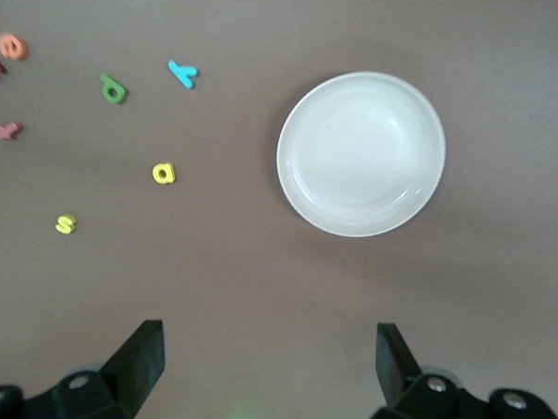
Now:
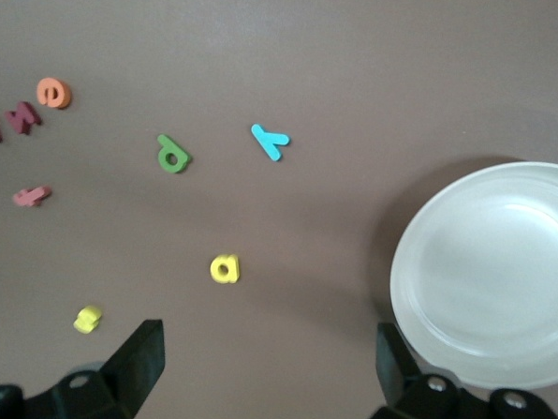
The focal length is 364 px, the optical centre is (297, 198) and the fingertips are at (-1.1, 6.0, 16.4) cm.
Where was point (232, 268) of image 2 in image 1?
[169, 172]
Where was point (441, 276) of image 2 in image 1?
[316, 163]
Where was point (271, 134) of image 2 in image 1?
[184, 68]
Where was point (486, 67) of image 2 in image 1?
[329, 7]
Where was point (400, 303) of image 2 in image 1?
[288, 184]
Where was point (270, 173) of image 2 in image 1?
[187, 98]
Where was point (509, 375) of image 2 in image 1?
[375, 226]
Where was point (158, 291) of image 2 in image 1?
[116, 195]
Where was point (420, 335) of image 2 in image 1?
[307, 207]
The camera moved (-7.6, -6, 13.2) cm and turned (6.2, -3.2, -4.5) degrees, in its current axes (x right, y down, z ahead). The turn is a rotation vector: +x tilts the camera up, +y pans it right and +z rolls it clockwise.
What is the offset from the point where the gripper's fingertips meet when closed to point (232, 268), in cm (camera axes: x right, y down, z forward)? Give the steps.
Same point in image 1: (169, 172)
Lens distortion: small
With the camera's turn undone = (169, 172) rotated by (-6.2, 3.2, 4.5) degrees = (193, 203)
Shift in y = 203 − 268 = -65 px
Pixels from centre = 203 − 198 = 5 px
Depth = (focal length × move down − pixels from centre × move ahead) / shift = (364 × (-6) − 5 × 13.2) / (-65) = (-2184 − 66) / (-65) = -2250 / (-65) = 34.6 cm
Right of the camera = (x − centre x) × depth / focal length = (232 − 297) × 34.6 / 364 = -6.2 cm
Down from the camera = (y − centre y) × depth / focal length = (268 − 198) × 34.6 / 364 = 6.7 cm
Offset = (right, down, depth) − fingertips = (-6.2, 6.7, 34.6) − (-1.1, 6.0, 16.4) = (-5.1, 0.7, 18.2) cm
Between the fingers? no
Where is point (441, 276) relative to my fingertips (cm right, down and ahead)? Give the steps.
Same point in image 1: (316, 163)
Lens distortion: small
With the camera's turn undone = (316, 163) rotated by (-6.2, 3.2, 4.5) degrees = (337, 205)
Shift in x = 337 − 441 = -104 px
Pixels from centre = 337 − 297 = 40 px
Depth = (focal length × move right − pixels from centre × move ahead) / shift = (364 × (-7.6) − 40 × 13.2) / (-104) = (-2766.4 − 528) / (-104) = -3294.4 / (-104) = 31.7 cm
Right of the camera ≈ 12.7 cm
Down from the camera ≈ 6.9 cm
Offset = (right, down, depth) − fingertips = (12.7, 6.9, 31.7) − (-1.1, 6.0, 16.4) = (13.8, 0.9, 15.3) cm
Between the fingers? no
